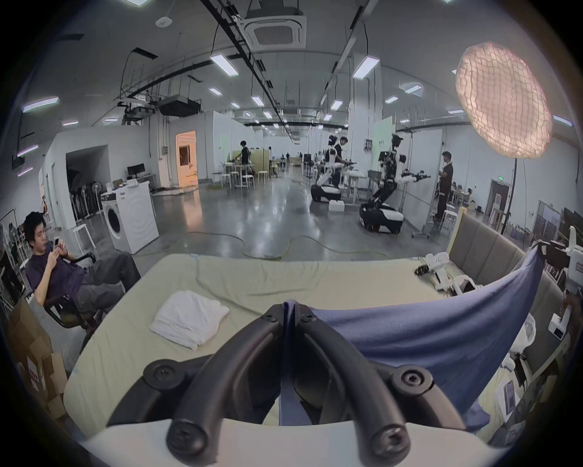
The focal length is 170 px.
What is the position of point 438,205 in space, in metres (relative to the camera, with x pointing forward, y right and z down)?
(3.052, 3.460, -0.690)

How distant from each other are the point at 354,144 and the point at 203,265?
564.1 centimetres

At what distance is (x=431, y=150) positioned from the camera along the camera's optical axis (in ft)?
6.311

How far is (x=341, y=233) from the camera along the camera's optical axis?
2.416 metres

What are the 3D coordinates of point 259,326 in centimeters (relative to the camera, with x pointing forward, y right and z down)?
(7.9, -1.7, 4.7)

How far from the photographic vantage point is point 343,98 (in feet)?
16.021

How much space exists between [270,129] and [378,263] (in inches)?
261.38

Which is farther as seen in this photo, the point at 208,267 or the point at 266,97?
the point at 266,97

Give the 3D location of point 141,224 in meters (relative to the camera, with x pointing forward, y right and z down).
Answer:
(1.697, -1.987, -0.125)

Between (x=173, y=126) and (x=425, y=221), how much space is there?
27.865ft

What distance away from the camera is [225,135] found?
570.4cm

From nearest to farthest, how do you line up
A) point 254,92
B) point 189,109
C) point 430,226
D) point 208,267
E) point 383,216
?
point 208,267 → point 383,216 → point 430,226 → point 189,109 → point 254,92

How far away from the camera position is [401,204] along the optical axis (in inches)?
120.70

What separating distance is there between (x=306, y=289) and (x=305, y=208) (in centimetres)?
279.7

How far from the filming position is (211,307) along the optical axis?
0.575 metres

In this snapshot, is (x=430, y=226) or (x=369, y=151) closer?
(x=430, y=226)

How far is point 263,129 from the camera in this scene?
19.105 feet

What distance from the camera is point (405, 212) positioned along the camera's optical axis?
9.781ft

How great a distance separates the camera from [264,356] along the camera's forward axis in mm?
67

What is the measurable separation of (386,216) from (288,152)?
197.92 inches

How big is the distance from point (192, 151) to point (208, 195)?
9.757ft

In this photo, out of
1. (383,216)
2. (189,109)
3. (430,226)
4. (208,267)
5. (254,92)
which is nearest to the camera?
(208,267)
